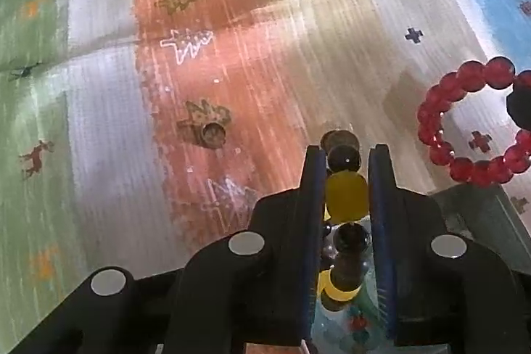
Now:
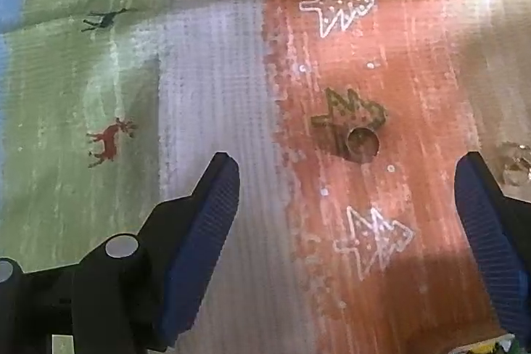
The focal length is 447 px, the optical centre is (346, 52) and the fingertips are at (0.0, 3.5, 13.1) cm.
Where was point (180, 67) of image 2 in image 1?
[81, 99]
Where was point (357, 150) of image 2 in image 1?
[212, 140]
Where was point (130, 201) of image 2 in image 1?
[54, 200]
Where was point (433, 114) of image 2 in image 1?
[266, 109]
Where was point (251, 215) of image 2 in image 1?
[139, 195]
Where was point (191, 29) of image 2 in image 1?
[86, 70]
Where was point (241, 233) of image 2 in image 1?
[134, 209]
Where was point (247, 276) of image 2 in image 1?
[140, 239]
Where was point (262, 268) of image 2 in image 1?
[150, 230]
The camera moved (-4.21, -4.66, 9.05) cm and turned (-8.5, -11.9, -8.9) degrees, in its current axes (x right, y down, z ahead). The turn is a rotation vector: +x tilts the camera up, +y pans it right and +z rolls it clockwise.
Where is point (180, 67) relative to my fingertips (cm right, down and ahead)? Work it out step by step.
Same point in image 1: (81, 99)
Lens distortion: large, but it mostly cancels out here
Without the rotation = (81, 99) rotated by (8.5, 11.9, 8.9) degrees = (195, 0)
Parallax in y = 0 − 67 = -67 px
Pixels from centre = 0 − 52 = -52 px
Depth = (focal length × move down − pixels from centre × move ahead) ÷ parallax = (447 × (-4.66) − (-52) × 9.05) ÷ (-67) = (-2083.02 − (-470.6)) ÷ (-67) = -1612.42 ÷ (-67) = 24.1 cm
Right of the camera ≈ -9.3 cm
Down from the camera ≈ 0.8 cm
From the fingertips = (right, down, depth) − fingertips = (-9.3, 0.8, 24.1) − (0.0, 3.5, 13.1) = (-9.3, -2.7, 11.0) cm
If I closed now, would that point be between the fingertips? no
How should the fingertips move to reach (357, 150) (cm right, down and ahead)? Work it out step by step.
Same point in image 1: (212, 140)
Lens distortion: small
Without the rotation = (212, 140) rotated by (8.5, 11.9, 8.9) degrees = (303, 57)
Parallax in y = 57 − 150 = -93 px
Pixels from centre = 57 − 52 = 5 px
Depth = (focal length × move down − pixels from centre × move ahead) ÷ parallax = (447 × (-4.66) − 5 × 9.05) ÷ (-93) = (-2083.02 − 45.25) ÷ (-93) = -2128.27 ÷ (-93) = 22.9 cm
Right of the camera = (x − centre x) × depth ÷ focal length = (357 − 346) × 22.9 ÷ 447 = 0.6 cm
Down from the camera = (y − centre y) × depth ÷ focal length = (150 − 52) × 22.9 ÷ 447 = 5.0 cm
From the fingertips = (right, down, depth) − fingertips = (0.6, 5.0, 22.9) − (0.0, 3.5, 13.1) = (0.6, 1.5, 9.8) cm
If I closed now, would that point be between the fingertips? no
